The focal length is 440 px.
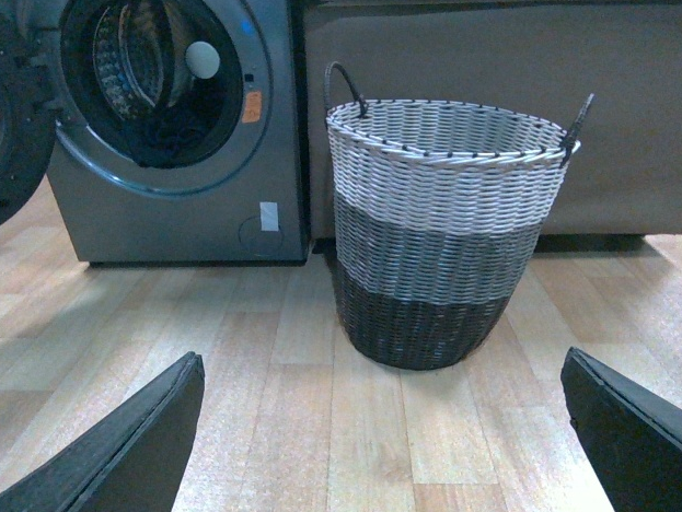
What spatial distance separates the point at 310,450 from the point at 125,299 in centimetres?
61.2

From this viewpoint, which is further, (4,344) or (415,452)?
(4,344)

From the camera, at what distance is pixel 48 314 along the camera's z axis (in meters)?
0.965

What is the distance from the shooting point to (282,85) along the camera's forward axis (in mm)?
872

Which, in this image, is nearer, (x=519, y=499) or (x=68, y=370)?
(x=519, y=499)

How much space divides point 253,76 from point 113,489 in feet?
2.949

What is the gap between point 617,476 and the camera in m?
0.081

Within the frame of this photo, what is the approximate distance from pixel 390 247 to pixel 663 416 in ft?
2.060

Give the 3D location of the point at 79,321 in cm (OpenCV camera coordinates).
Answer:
(-57.9, 14.4, 95.0)

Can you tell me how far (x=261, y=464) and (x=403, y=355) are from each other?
1.027 feet

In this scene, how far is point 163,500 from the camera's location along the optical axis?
83 millimetres

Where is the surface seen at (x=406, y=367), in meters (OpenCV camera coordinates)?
(0.122, 0.208, 0.812)

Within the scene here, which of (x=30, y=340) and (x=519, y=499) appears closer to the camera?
(x=519, y=499)

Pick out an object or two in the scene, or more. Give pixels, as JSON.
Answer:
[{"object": "woven basket", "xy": [441, 230]}]

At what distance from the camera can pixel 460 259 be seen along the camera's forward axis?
2.248ft

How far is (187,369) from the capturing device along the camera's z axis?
9.2cm

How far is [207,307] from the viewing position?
39.30 inches

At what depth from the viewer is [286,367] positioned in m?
0.840
